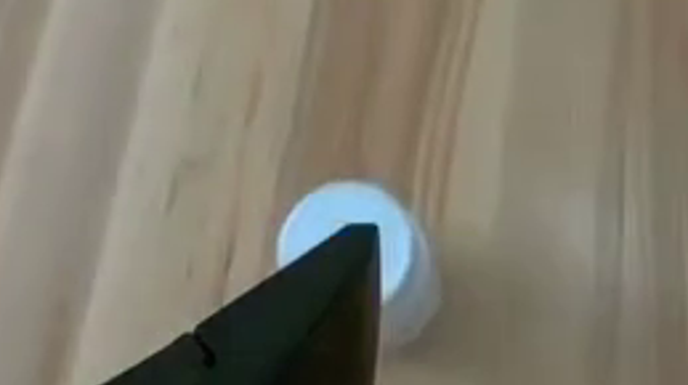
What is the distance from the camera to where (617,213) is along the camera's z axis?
28.5 centimetres

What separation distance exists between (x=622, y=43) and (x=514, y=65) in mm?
41

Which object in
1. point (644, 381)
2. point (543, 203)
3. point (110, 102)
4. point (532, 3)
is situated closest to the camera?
point (644, 381)

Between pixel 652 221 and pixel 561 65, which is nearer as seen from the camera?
pixel 652 221

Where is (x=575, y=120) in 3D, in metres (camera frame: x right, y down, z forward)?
(0.082, -0.025, 0.297)

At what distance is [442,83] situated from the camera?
0.311 meters

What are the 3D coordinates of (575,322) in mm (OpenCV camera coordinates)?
(76, 43, 278)

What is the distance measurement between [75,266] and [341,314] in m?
0.249

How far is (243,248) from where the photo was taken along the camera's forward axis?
1.009 ft

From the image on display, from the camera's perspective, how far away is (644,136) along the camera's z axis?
0.291 m

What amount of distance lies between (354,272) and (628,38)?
0.794ft

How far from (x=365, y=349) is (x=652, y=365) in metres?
0.201

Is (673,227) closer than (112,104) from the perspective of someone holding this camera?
Yes

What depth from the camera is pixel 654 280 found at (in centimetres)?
27.7

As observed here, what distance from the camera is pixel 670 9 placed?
0.991ft

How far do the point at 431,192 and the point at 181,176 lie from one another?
0.294 feet

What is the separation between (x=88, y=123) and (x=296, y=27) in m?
0.083

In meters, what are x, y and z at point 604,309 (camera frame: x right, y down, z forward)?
(0.086, 0.039, 0.278)

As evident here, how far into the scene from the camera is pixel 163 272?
310 mm

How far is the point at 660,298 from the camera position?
275mm

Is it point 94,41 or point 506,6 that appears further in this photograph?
point 94,41

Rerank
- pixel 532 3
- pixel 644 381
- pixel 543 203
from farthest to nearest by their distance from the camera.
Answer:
pixel 532 3 → pixel 543 203 → pixel 644 381

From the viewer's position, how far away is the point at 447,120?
307 millimetres
